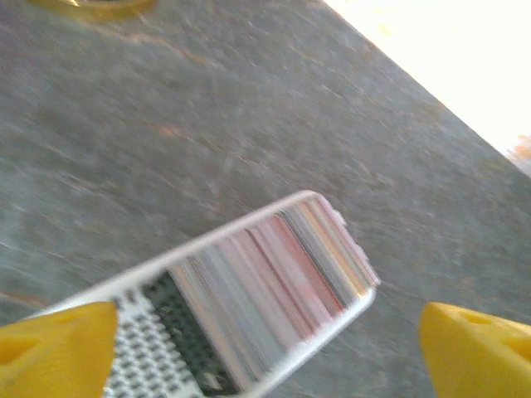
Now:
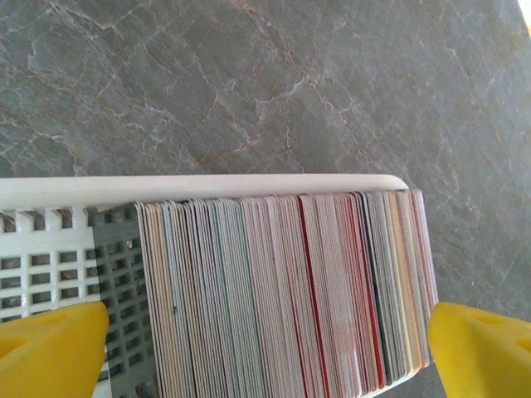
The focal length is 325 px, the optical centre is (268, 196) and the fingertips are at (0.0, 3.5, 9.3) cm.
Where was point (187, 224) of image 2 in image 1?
[196, 266]
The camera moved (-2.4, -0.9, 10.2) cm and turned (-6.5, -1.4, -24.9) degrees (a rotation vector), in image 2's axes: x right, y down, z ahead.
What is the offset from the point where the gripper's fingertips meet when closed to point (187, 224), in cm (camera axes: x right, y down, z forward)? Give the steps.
In image 1: (196, 266)
Lens distortion: small
With the camera's turn undone = (196, 266) rotated by (6.5, 1.4, 24.9) degrees = (190, 195)
Shift in y = 195 - 224 = -29 px
Pixels from centre = 195 - 196 = -1 px
Depth = (focal length * move down - pixels from centre * move ahead) / shift = (325 * (-0.9) - (-1) * 10.2) / (-29) = (-292.5 - (-10.2)) / (-29) = -282.3 / (-29) = 9.7 cm
Right of the camera = (x - centre x) * depth / focal length = (187 - 268) * 9.7 / 325 = -2.4 cm
Down from the camera = (y - centre y) * depth / focal length = (224 - 196) * 9.7 / 325 = 0.8 cm
From the fingertips = (right, down, depth) - fingertips = (-2.4, 0.8, 9.7) - (0.0, 3.5, 9.3) = (-2.4, -2.7, 0.4) cm
Is that point where the fingertips would close? no
